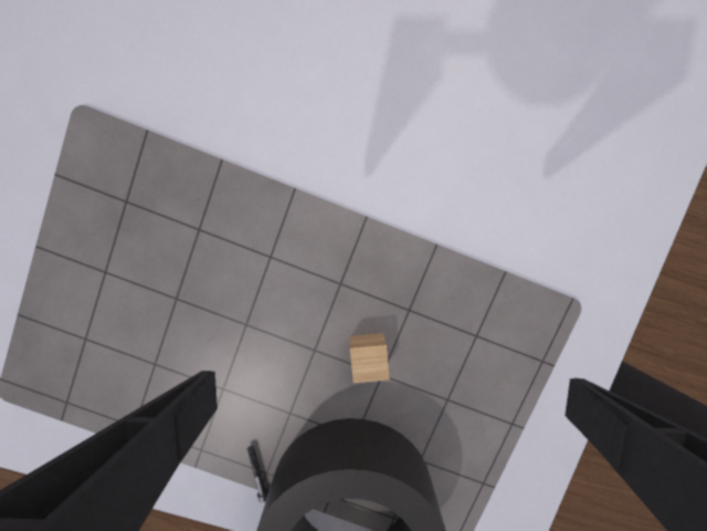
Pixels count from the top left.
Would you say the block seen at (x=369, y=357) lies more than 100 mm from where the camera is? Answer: yep
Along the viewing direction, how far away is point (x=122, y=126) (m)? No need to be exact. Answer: roughly 0.21 m
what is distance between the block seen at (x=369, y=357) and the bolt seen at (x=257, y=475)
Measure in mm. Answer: roughly 117 mm
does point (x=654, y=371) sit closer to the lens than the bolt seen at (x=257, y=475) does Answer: nope
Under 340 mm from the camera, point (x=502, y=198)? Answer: yep
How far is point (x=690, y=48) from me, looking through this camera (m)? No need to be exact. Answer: roughly 0.20 m
